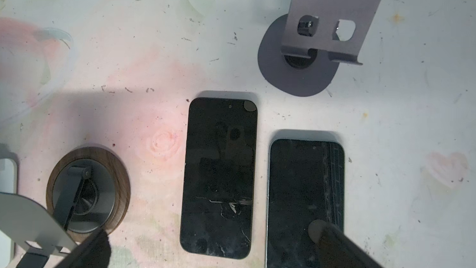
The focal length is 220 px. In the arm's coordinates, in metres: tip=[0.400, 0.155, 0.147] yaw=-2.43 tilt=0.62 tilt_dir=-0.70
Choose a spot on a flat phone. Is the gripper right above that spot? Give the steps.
Flat phone: pixel (216, 179)
Where the gripper would land: (223, 185)
Offset right in the picture ≈ -0.007 m
Offset up in the picture ≈ 0.006 m
Picture right, in the arm's axes = (cos(yaw), sin(yaw)) = (cos(-2.43), sin(-2.43)) = (-0.757, -0.653)
Picture up, in the arm's axes = (-sin(yaw), cos(yaw)) = (0.653, -0.757)
Move = offset right × picture right + offset up × picture up = -0.007 × (-0.757, -0.653) + 0.006 × (0.653, -0.757) = (0.009, 0.000) m
Target = tip + move = (0.400, 0.155) + (0.009, 0.000) = (0.409, 0.155) m
Length of the move = √(0.009² + 0.000²) = 0.009 m
Lined up (within 0.02 m)? 0.009 < 0.02, so yes
